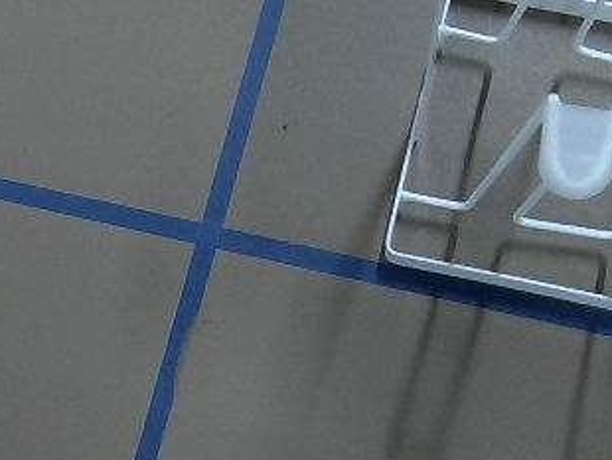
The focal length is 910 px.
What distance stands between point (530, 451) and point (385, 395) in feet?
0.205

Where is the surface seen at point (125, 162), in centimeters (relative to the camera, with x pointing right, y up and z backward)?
(-8.3, 3.1, -42.1)

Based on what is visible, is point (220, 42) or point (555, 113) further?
point (220, 42)

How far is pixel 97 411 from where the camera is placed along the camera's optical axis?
0.390 m

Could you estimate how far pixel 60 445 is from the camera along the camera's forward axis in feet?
1.271

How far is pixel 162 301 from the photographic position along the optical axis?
402mm

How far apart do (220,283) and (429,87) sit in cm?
12.7

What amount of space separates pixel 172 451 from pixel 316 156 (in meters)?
0.145

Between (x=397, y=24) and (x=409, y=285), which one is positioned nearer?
(x=409, y=285)

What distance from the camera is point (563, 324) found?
38.8 cm

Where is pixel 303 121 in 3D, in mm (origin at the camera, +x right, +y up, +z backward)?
(-2, 49, -420)

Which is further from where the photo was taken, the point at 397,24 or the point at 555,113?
the point at 397,24

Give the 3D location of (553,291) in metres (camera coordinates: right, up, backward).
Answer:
(0.104, -0.026, -0.391)

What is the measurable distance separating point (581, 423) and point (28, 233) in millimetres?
255

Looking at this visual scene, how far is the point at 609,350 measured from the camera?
15.14 inches

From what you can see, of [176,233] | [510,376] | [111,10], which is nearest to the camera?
[510,376]

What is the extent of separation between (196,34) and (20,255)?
0.432ft

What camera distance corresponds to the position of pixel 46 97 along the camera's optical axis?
43.2 centimetres

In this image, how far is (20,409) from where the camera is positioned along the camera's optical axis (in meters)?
0.393

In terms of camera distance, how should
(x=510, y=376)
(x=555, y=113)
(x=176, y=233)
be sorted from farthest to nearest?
1. (x=176, y=233)
2. (x=510, y=376)
3. (x=555, y=113)

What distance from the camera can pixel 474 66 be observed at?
0.421m

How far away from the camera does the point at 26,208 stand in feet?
1.371

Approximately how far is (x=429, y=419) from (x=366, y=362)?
3.6cm
